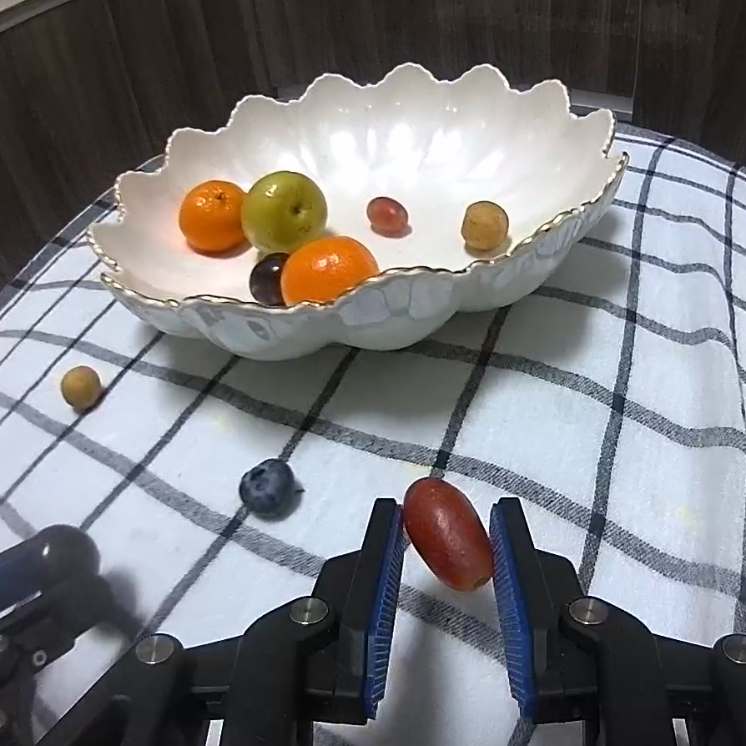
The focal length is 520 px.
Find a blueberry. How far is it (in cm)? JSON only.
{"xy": [269, 486], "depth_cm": 17.0}
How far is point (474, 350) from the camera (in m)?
0.22
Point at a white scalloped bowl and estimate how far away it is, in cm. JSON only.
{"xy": [430, 144], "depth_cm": 33.9}
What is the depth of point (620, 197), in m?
0.31
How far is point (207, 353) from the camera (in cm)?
24.0
